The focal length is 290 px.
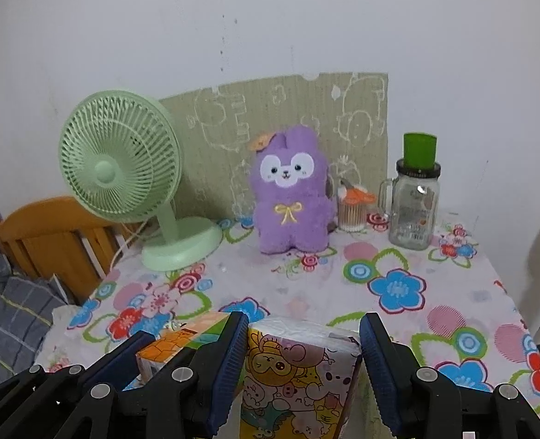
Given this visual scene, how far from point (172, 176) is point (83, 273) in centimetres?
66.4

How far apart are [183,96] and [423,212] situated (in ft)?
1.615

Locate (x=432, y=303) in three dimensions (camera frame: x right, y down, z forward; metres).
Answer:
(0.214, 0.109, 0.321)

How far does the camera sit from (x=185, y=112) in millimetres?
539

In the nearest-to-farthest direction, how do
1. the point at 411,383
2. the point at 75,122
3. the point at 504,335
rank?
the point at 411,383 → the point at 504,335 → the point at 75,122

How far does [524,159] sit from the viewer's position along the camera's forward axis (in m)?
0.429

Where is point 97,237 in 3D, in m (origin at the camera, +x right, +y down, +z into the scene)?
(-0.489, 0.037, 0.699)

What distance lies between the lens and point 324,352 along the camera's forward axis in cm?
10.0

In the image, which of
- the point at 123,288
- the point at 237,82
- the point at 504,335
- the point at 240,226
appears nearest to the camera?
the point at 504,335

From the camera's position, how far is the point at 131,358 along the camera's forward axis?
11.4 centimetres

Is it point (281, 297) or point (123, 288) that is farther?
point (123, 288)

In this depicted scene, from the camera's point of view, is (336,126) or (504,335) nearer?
(504,335)

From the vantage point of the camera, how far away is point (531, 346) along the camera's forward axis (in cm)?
21.0

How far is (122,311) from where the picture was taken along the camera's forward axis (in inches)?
15.98

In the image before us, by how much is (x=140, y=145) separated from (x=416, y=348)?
1.415ft

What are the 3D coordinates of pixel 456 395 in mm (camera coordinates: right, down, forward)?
(50, 47, 54)

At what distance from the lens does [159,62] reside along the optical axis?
491mm

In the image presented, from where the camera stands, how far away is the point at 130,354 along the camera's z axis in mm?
114

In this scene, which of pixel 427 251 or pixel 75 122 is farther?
pixel 427 251

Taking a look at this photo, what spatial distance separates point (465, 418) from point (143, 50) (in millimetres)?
679

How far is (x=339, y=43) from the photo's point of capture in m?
0.429

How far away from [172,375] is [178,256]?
0.442 meters

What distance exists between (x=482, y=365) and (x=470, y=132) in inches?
17.32
